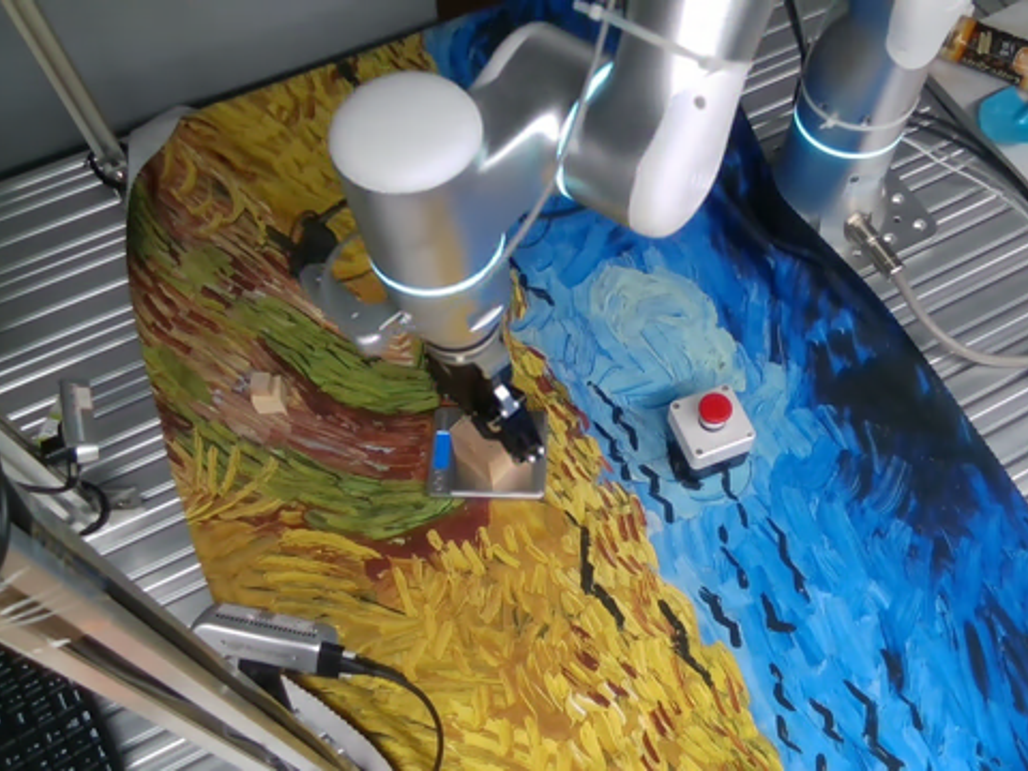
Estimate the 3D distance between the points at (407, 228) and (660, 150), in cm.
16.9
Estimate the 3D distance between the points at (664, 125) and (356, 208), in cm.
20.5
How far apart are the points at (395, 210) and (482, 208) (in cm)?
6.3
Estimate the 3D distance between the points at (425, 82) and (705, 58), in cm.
17.4
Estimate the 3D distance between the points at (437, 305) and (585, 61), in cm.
20.1
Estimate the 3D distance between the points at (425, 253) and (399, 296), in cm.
7.5
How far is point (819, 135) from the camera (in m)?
1.075
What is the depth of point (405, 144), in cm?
57.2
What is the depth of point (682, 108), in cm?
62.3
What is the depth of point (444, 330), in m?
0.741
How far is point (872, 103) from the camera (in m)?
1.008
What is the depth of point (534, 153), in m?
0.648
